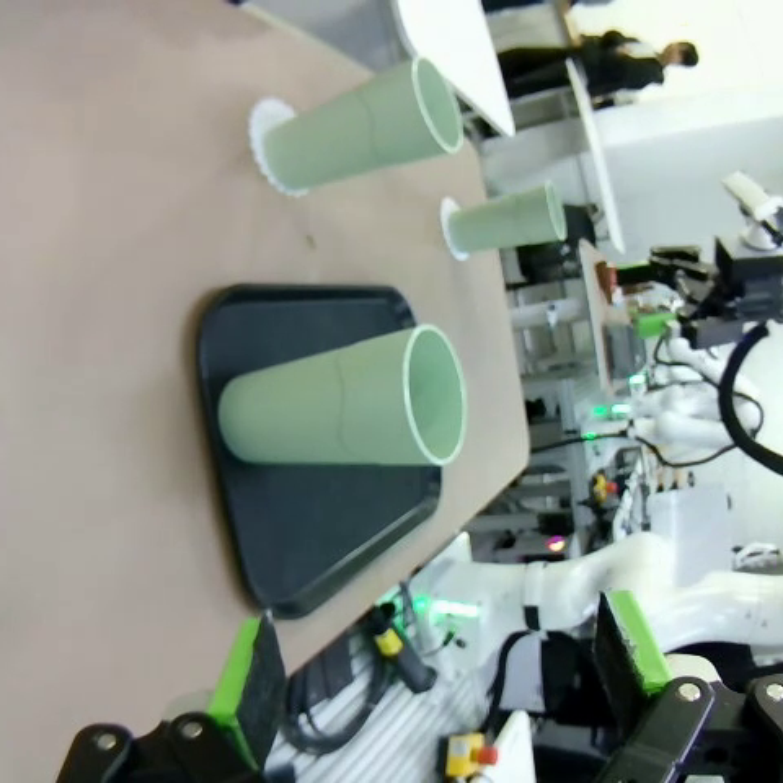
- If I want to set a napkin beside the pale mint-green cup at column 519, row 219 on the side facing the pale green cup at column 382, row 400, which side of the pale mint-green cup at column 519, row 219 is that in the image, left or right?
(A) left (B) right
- (A) left
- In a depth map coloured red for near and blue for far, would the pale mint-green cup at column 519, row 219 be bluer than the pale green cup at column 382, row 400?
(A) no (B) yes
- (B) yes
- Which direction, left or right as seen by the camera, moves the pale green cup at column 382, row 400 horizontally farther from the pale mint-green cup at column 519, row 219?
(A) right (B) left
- (B) left
